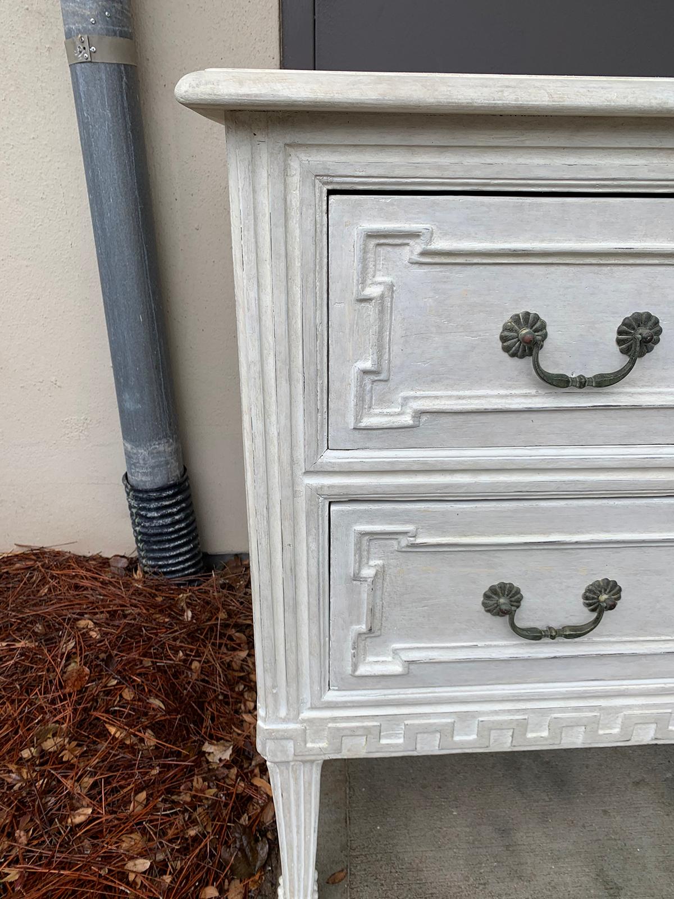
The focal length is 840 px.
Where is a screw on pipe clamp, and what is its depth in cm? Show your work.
Position in the image: (101, 49)
Endpoints: (65, 48), (135, 51)
Span in the image = √((135 − 65)² + (51 − 48)²) = 70 px
True span ≈ 9.8 cm
Depth = focal length × true span ÷ span in the image = 840 × 9.8 ÷ 70 = 117.6 cm
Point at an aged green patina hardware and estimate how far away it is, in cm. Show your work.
Position in the image: (536, 334)
Endpoints: (501, 346), (654, 346)
Span in the image = 654 − 501 = 153 px
True span ≈ 14.6 cm
Depth = focal length × true span ÷ span in the image = 840 × 14.6 ÷ 153 = 80.2 cm
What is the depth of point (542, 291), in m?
0.795
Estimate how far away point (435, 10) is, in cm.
86.2
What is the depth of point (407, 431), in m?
0.832
